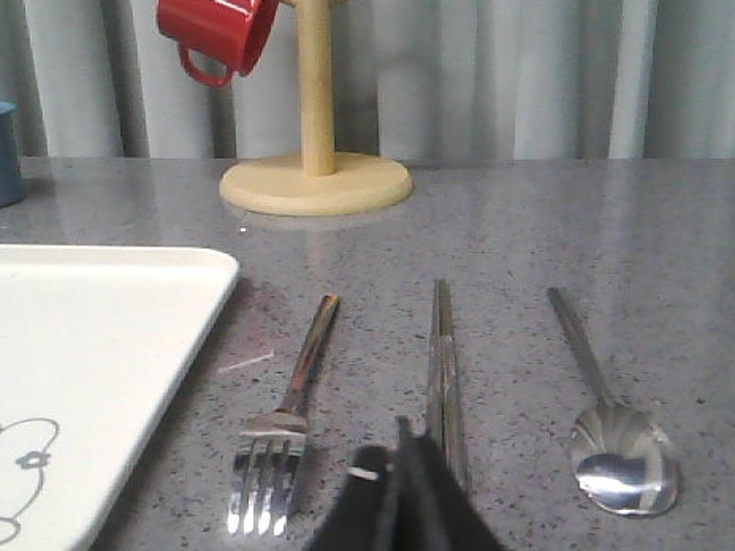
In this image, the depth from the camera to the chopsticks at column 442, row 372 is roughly 340 mm.
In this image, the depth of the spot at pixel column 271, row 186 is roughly 581 mm.
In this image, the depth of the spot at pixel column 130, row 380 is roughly 335 mm.
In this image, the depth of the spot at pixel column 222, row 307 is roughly 408 mm.
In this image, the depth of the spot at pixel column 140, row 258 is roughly 448 mm.
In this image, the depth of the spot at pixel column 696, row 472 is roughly 273 mm.
